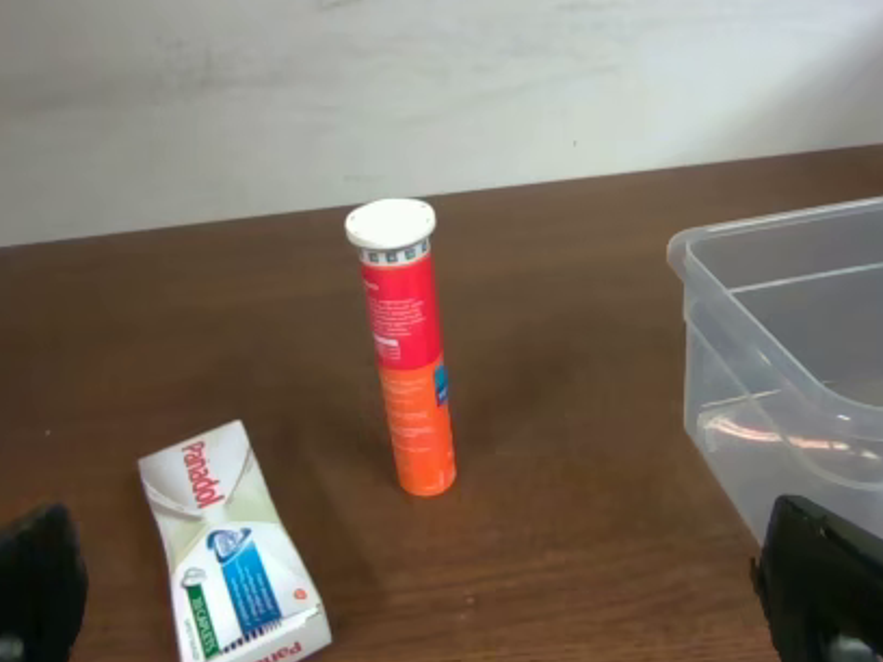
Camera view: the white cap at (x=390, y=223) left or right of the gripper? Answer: left
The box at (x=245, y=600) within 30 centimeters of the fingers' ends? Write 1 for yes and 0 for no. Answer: 1
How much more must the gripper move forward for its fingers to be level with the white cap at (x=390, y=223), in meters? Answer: 0.180
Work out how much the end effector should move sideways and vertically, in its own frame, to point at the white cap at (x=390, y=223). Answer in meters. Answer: 0.014 to the left, 0.023 down
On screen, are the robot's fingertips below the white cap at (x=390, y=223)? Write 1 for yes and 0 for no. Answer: 1
